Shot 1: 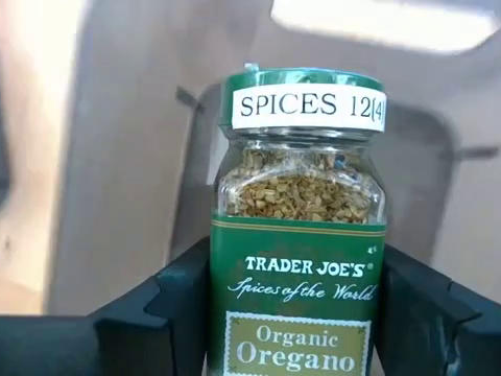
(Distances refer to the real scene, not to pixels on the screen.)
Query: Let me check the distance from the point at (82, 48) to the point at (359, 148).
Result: 143 mm
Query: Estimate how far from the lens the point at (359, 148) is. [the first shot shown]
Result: 79 mm
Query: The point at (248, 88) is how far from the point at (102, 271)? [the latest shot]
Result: 134 mm
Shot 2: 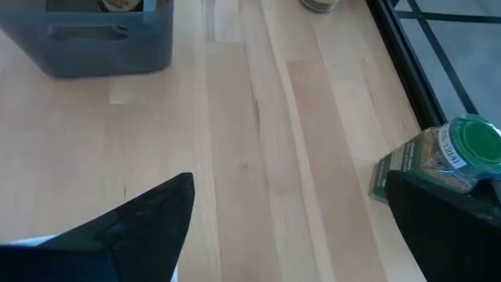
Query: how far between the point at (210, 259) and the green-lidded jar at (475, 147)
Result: 209 mm
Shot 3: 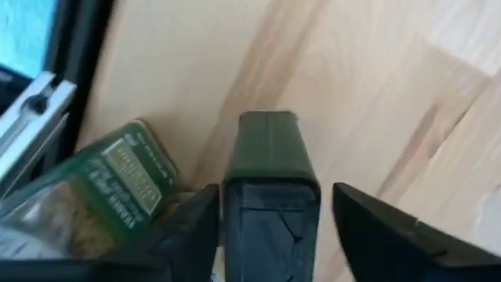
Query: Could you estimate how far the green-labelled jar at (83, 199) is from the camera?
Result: 103 mm
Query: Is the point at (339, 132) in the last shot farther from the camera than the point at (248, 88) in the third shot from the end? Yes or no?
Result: yes
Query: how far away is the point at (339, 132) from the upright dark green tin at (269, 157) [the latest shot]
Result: 87 mm
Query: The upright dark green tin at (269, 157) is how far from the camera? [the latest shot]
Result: 90 mm
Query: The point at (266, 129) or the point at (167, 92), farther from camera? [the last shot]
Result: the point at (167, 92)
